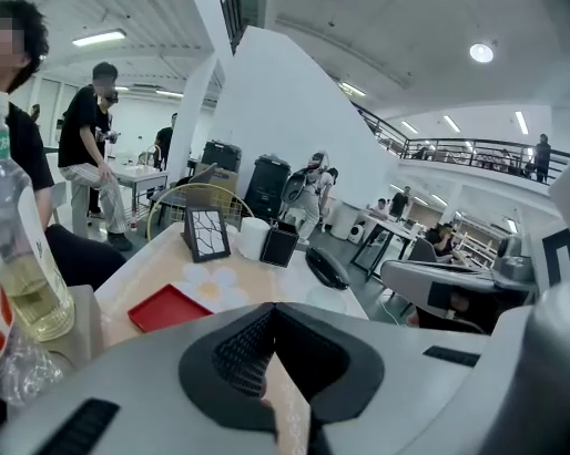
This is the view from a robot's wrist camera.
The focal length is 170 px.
Please report the distance between the lens and the red tray seen at (168, 308). -> 0.25 m
distance point (314, 105) and the red tray seen at (168, 308) -> 3.56 m
Point (231, 145) to point (274, 313), how far? -> 2.69 m
Which of point (145, 103) and point (231, 145) is the camera farther from? -> Point (145, 103)
